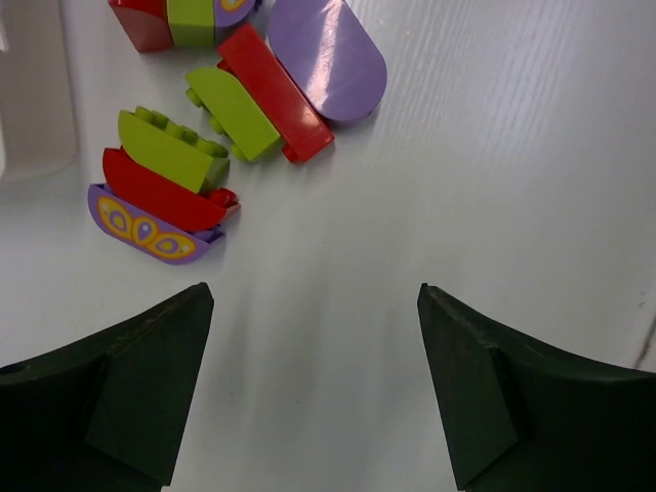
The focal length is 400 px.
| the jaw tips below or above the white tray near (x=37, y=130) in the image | Below. |
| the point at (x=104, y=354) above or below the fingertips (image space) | Below. |
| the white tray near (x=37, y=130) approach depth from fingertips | 3.0 in. |
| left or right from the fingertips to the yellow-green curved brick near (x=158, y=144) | Left. |
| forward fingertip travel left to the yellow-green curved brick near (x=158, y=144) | 2.9 in. |
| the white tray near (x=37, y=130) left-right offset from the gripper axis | 5.0 in to the left. |
